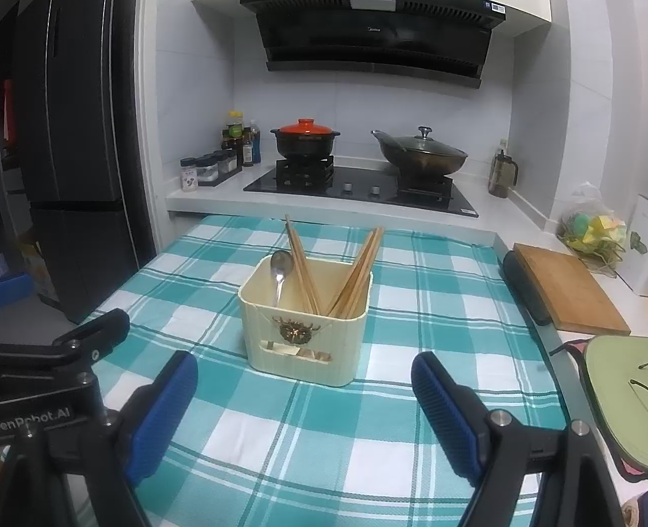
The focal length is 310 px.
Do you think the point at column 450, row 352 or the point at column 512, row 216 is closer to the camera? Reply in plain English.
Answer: The point at column 450, row 352 is the nearer one.
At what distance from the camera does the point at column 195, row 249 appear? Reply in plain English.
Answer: That's 730 millimeters.
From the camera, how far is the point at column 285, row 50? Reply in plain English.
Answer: Close to 1030 millimeters.
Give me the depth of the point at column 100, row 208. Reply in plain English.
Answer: Looks like 929 millimeters.
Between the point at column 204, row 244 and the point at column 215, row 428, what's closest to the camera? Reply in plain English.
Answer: The point at column 215, row 428 is closer to the camera.
